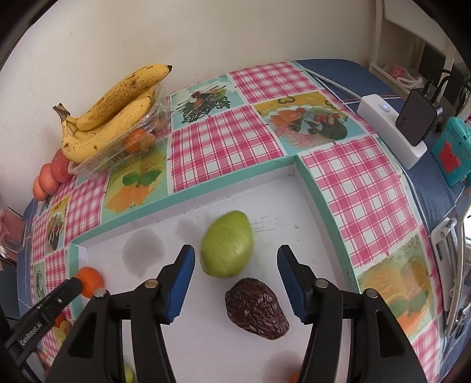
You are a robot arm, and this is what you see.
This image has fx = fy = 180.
If this image were projected onto a thin screen and watched from behind the screen, would the green fruit at column 228, row 241 appear to the left or right of the small orange at column 90, row 278? left
If an outpainting tool extended the scene outward past the dark wrinkled fruit at column 252, row 306, away from the small orange at column 90, row 278, which border would grow, left or right? right
